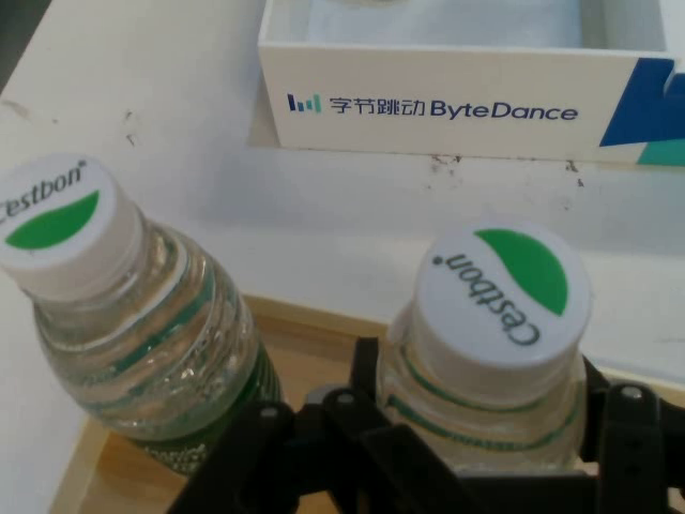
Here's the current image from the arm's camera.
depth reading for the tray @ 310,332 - 13.0 inches
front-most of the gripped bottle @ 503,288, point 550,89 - the gripped bottle @ 503,288
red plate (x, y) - no red plate in view
